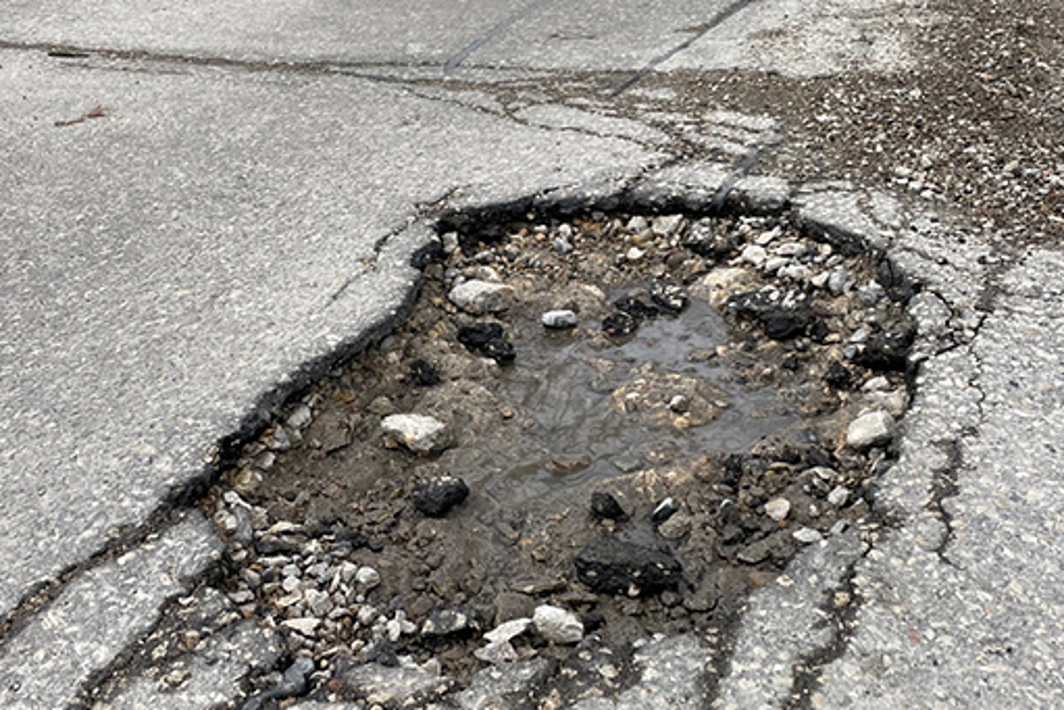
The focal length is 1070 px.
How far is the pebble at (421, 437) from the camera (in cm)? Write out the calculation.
Edges: (380, 428), (453, 440)
Real size ≈ 19.3 cm
Size in the image = sqrt((453 - 380)^2 + (440 - 428)^2) = 74 px
Distance from the camera = focal length * real size / size in the image = 1070 * 19.3 / 74 = 279.1 cm
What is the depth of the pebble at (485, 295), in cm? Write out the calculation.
Edges: (449, 292), (514, 302)
Real size ≈ 20.8 cm
Size in the image = sqrt((514 - 449)^2 + (302 - 292)^2) = 66 px
Distance from the camera = focal length * real size / size in the image = 1070 * 20.8 / 66 = 337.2 cm
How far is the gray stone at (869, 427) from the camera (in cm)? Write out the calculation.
Edges: (845, 429), (893, 429)
Real size ≈ 12.0 cm
Size in the image = 893 - 845 = 48 px
Distance from the camera = focal length * real size / size in the image = 1070 * 12.0 / 48 = 267.5 cm
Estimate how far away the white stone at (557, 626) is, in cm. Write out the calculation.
Edges: (531, 617), (585, 633)
Real size ≈ 11.2 cm
Size in the image = sqrt((585 - 531)^2 + (633 - 617)^2) = 56 px
Distance from the camera = focal length * real size / size in the image = 1070 * 11.2 / 56 = 214.0 cm
